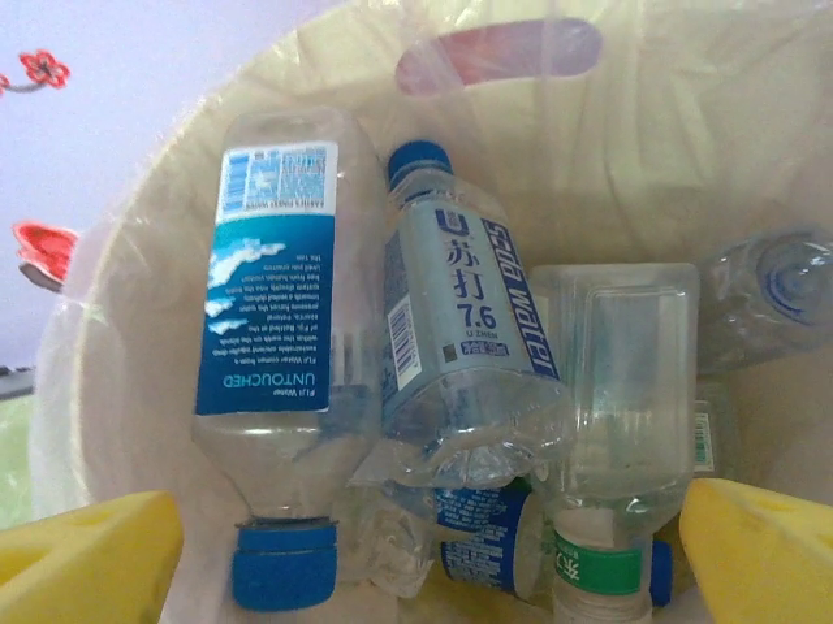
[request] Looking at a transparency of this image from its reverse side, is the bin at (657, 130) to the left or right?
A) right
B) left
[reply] B)
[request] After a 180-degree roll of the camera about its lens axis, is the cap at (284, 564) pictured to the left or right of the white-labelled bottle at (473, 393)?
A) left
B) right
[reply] B)
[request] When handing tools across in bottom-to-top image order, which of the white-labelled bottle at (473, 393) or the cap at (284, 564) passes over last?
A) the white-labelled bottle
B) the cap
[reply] A)
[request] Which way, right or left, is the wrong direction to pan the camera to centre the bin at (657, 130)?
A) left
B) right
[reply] A)
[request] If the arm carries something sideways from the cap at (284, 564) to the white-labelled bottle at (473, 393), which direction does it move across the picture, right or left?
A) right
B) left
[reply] A)
